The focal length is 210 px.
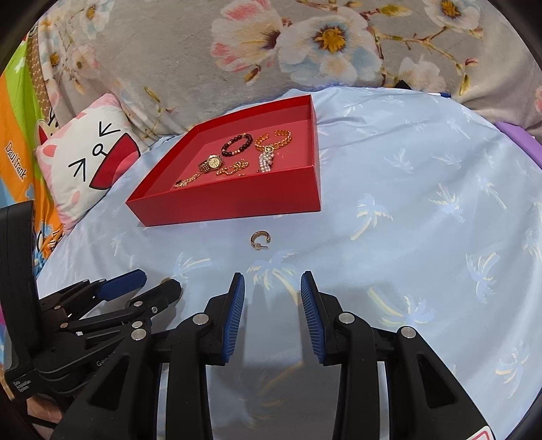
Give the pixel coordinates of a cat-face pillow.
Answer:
(88, 162)

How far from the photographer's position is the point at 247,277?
163 millimetres

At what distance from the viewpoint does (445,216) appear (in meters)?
0.141

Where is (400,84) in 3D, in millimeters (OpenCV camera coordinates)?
(296, -331, 329)

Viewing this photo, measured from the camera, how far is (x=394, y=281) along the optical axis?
0.409 feet

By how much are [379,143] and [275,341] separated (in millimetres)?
262

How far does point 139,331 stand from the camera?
62mm

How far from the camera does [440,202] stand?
5.97 inches

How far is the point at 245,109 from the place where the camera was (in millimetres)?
342

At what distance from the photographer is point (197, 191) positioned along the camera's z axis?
0.192 meters

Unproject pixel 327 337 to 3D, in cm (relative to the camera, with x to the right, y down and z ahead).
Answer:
(2.1, 4.1, 6.9)

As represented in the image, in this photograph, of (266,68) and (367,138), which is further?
(266,68)

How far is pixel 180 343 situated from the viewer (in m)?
0.061

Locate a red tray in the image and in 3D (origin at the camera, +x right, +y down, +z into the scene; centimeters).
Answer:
(230, 203), at (-4.0, -2.3, 20.0)

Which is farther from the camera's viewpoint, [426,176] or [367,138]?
[367,138]

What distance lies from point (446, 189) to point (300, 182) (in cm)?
15.9

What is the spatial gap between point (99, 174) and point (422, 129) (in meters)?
0.723

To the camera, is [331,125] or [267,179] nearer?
[267,179]

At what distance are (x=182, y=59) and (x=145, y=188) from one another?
1.181 ft
